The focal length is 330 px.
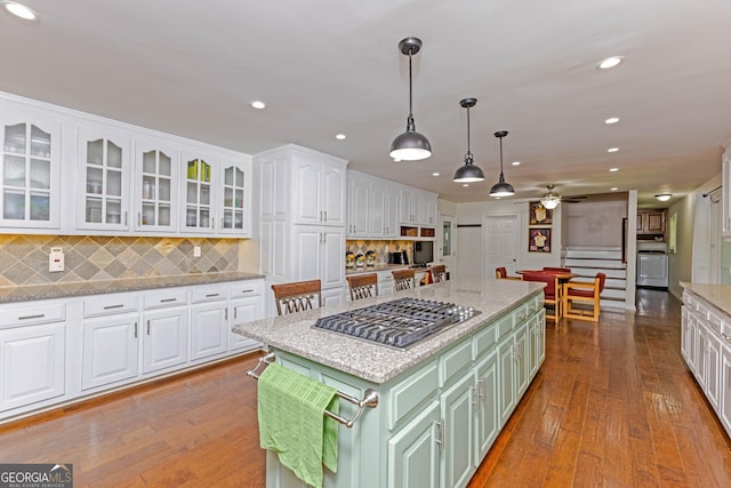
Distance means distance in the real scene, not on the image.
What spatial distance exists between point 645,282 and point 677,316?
4.32 metres

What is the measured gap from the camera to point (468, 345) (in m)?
1.74

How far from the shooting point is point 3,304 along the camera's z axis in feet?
7.50

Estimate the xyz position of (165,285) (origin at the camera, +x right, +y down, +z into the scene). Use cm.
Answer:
(-189, 39, 307)

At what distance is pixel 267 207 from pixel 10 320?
2318mm

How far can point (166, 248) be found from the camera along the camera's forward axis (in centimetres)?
364

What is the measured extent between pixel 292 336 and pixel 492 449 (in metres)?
1.59

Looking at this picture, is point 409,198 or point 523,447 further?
point 409,198

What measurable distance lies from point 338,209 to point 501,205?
17.9 ft

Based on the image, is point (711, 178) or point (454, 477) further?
point (711, 178)

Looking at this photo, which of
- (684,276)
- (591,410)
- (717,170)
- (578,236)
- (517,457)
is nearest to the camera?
(517,457)

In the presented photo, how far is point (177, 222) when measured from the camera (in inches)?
136

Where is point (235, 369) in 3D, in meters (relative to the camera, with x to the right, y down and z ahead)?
(-1.36, 1.32, 3.42)

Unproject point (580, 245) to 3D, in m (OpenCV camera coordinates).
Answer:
(5.57, 0.03, 8.43)

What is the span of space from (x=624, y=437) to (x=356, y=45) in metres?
3.10

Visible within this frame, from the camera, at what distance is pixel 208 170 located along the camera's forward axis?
3.77 m

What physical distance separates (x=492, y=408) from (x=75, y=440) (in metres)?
2.75

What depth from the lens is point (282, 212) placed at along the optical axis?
373cm

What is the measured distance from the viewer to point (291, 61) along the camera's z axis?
1.96 metres

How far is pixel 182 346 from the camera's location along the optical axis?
3221 millimetres

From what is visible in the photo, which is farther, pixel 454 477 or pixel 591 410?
pixel 591 410

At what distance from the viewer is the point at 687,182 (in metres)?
5.47

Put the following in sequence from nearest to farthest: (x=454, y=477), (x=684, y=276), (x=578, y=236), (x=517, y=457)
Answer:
(x=454, y=477) < (x=517, y=457) < (x=684, y=276) < (x=578, y=236)
